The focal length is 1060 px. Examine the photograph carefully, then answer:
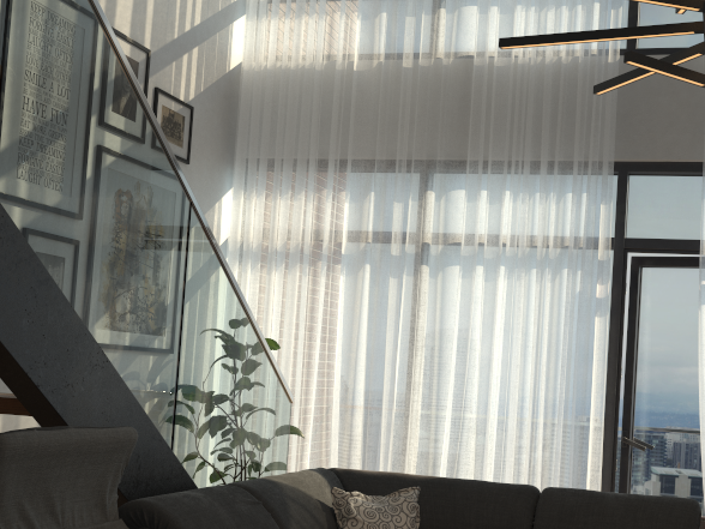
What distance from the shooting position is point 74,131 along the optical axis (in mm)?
3204

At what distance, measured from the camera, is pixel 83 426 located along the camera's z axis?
2973 millimetres

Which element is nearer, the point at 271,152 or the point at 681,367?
the point at 681,367

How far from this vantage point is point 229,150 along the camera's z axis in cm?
671

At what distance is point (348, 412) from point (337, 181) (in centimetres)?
136

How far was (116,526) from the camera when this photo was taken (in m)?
3.11

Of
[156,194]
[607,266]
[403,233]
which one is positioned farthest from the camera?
[403,233]

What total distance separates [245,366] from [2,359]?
1.50 meters

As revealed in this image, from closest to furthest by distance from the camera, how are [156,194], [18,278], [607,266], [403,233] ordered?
1. [18,278]
2. [156,194]
3. [607,266]
4. [403,233]

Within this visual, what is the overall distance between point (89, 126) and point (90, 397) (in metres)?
0.81

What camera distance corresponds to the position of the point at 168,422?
375 cm

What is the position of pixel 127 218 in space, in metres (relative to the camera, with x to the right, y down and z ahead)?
(-0.71, -0.14, 3.48)

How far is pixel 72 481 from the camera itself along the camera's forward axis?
2.94 m

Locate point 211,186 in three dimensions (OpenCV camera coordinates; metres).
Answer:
(-0.84, -0.46, 6.50)

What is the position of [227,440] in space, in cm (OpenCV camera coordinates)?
(-49, 69, 418)

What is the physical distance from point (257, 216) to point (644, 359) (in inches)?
96.9

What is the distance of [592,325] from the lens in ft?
19.4

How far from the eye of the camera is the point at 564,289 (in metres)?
5.99

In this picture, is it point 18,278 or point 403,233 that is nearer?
point 18,278

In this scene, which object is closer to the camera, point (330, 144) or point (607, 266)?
point (607, 266)

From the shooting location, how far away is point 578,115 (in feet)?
19.5

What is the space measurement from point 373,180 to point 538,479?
2021 millimetres

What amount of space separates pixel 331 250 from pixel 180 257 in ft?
8.41
